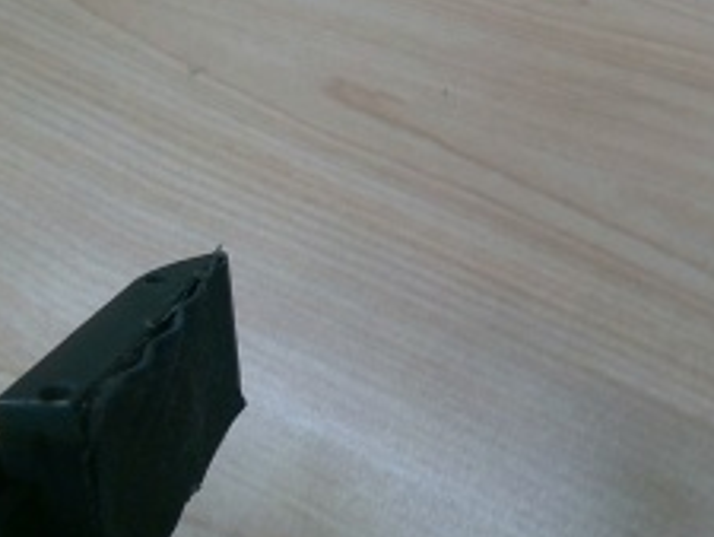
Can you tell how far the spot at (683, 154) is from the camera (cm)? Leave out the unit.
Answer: 15.6
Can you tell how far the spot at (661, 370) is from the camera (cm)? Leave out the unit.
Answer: 13.2
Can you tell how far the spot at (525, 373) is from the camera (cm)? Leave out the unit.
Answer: 13.6
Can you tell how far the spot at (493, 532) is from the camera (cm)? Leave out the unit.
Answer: 12.3
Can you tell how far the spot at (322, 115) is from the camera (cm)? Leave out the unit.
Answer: 17.2
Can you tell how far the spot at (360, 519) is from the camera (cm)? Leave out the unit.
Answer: 12.8
